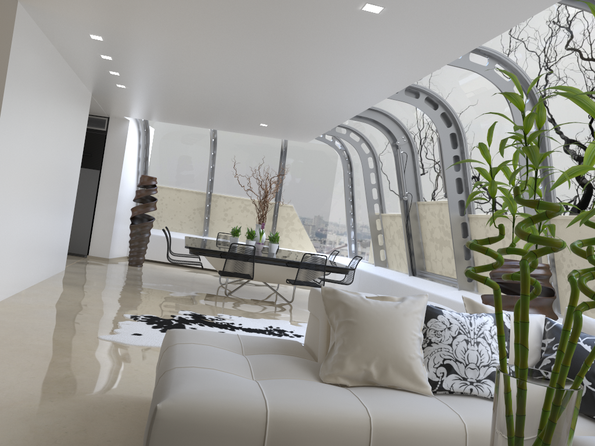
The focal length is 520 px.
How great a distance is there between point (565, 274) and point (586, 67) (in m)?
2.01

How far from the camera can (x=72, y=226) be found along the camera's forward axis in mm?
10485

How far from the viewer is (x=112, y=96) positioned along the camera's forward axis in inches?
328

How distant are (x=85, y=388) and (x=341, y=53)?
353 centimetres

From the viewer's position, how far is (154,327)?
523 cm

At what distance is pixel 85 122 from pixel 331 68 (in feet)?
15.8

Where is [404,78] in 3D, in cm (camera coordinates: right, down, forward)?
(109, -148, 526)

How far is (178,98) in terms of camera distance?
778cm

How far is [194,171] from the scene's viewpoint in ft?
38.0

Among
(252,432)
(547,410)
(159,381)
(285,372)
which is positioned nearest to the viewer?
(547,410)

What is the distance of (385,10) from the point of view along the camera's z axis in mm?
3788

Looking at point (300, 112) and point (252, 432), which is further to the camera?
point (300, 112)

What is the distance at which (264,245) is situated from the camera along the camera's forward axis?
416 inches

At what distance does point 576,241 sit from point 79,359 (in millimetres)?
3610

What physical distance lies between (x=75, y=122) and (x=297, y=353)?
600 cm

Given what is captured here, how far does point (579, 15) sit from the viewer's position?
161 inches

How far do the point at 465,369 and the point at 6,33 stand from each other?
15.6ft

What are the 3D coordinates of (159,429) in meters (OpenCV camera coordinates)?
(-0.54, 0.81, 2.01)

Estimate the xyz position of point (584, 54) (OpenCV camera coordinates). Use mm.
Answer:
(2471, -1452, 4431)

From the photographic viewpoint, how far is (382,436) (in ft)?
7.27

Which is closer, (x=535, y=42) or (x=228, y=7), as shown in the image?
(x=228, y=7)

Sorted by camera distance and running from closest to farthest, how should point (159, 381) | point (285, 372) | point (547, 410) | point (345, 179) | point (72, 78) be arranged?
point (547, 410), point (159, 381), point (285, 372), point (72, 78), point (345, 179)

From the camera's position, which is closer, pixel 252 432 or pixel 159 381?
pixel 252 432
